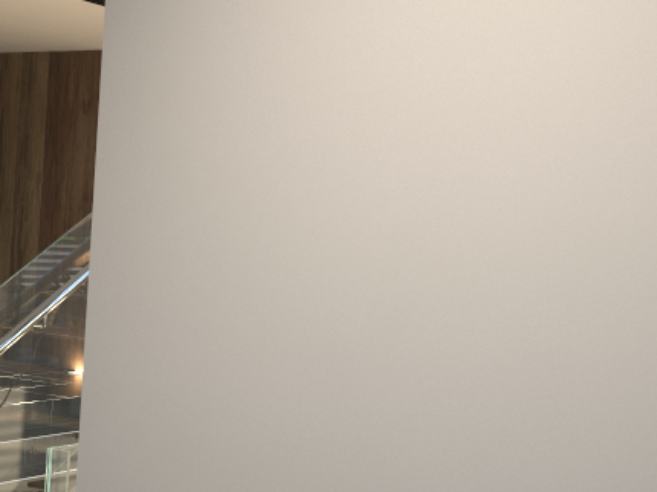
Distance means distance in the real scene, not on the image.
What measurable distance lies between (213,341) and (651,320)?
52 centimetres

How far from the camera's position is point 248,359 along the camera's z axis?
1.56m

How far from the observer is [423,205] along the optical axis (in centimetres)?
145

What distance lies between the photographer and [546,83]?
4.56 ft

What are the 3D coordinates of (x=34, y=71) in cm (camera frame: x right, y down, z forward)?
(-253, -151, 1156)

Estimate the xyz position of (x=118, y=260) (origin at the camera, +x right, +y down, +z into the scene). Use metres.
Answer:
(-0.26, 0.02, 1.65)

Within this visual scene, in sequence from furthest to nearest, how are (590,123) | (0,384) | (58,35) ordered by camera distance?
(58,35)
(0,384)
(590,123)

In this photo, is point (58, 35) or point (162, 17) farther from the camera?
point (58, 35)

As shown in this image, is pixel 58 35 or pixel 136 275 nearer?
pixel 136 275

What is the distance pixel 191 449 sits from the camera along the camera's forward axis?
5.22ft

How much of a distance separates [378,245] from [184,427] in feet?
1.09

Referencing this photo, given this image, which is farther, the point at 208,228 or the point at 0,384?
the point at 0,384

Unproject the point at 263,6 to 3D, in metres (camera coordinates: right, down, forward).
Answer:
(-0.08, -0.28, 1.56)

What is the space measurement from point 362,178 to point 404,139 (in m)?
0.06

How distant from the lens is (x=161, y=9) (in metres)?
1.63

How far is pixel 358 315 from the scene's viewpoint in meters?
1.49

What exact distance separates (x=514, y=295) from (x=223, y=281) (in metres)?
0.36

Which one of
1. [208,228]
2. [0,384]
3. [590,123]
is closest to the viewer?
[590,123]

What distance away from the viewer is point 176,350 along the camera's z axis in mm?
1606

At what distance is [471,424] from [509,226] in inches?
8.2

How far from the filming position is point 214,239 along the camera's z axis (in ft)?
5.20

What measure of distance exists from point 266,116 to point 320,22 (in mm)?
125

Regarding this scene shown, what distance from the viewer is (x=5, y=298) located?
17.8ft
